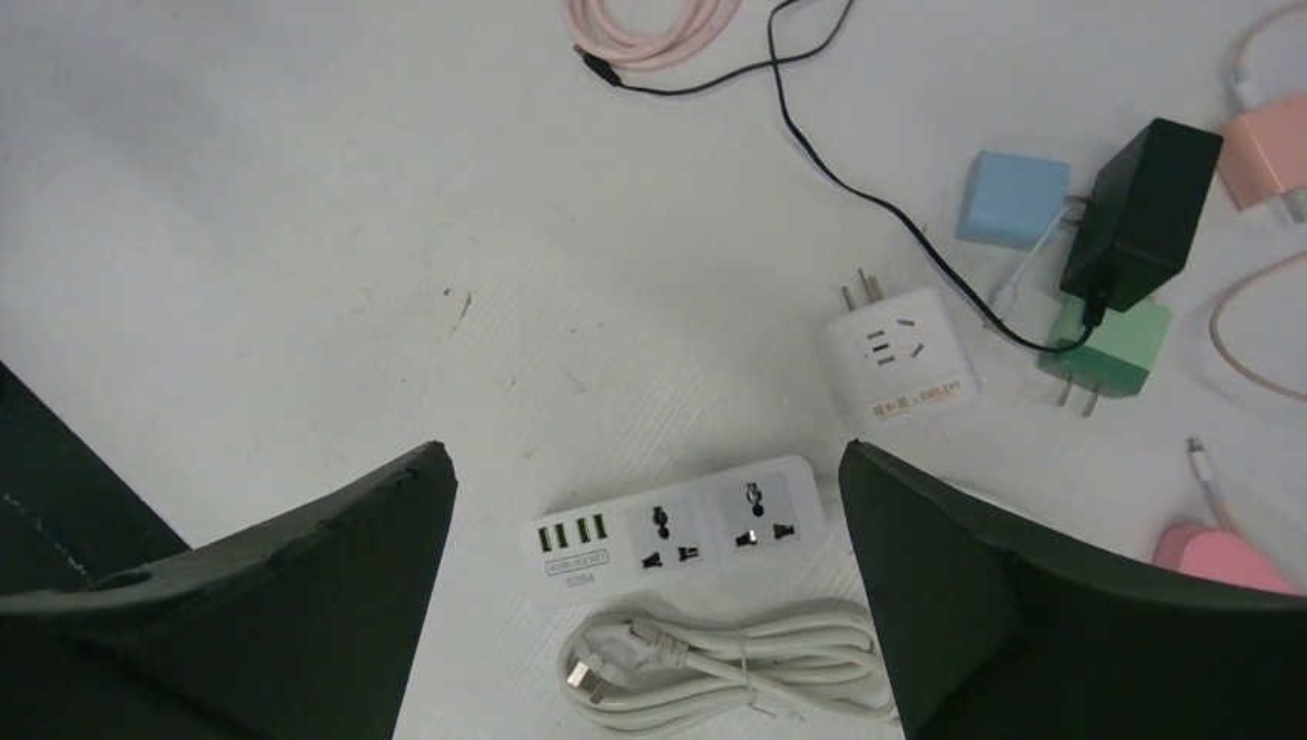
1. pos of the black adapter relative to cam, x right, y down, z forward, in centimeters
(20.1, -5.5, 27.8)
2. Give three numbers, x, y, z, in centimeters: the position of the white socket strip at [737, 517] relative to the camera, with axes x right, y down, z forward.
(4.1, 7.1, 33.3)
